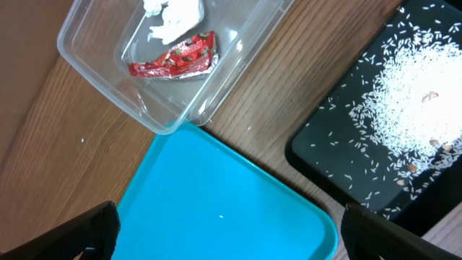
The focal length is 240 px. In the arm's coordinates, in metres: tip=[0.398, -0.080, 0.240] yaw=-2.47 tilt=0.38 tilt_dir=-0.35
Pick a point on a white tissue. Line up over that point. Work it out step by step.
White tissue: pixel (183, 11)
Going straight down, the gripper lands at: (265, 135)
Offset right in the picture ≈ -0.107 m
Offset up in the picture ≈ 0.166 m
Picture right, in the arm's axes = (cos(yaw), sin(yaw)) = (cos(-2.47), sin(-2.47)) = (-0.783, -0.622)
Picture up, in the arm's axes = (-sin(yaw), cos(yaw)) = (0.622, -0.783)
Move = offset right · picture right + offset up · picture up = -0.107 · (-0.783, -0.622) + 0.166 · (0.622, -0.783) = (0.187, -0.063) m
New position = tip + move = (0.398, -0.080) + (0.187, -0.063) = (0.585, -0.143) m
Distance to move = √(0.187² + (-0.063)²) = 0.197 m
Lined up to begin with (within 0.02 m)? 0.197 ≥ 0.02, so no
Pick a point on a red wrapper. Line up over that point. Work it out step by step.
Red wrapper: pixel (188, 61)
Going straight down, the gripper lands at: (265, 135)
Offset right in the picture ≈ -0.106 m
Offset up in the picture ≈ 0.105 m
Picture right, in the arm's axes = (cos(yaw), sin(yaw)) = (cos(-2.47), sin(-2.47)) = (-0.783, -0.622)
Picture up, in the arm's axes = (-sin(yaw), cos(yaw)) = (0.622, -0.783)
Move = offset right · picture right + offset up · picture up = -0.106 · (-0.783, -0.622) + 0.105 · (0.622, -0.783) = (0.148, -0.016) m
New position = tip + move = (0.398, -0.080) + (0.148, -0.016) = (0.546, -0.096) m
Distance to move = √(0.148² + (-0.016)²) = 0.149 m
Lined up to begin with (within 0.02 m)? 0.149 ≥ 0.02, so no
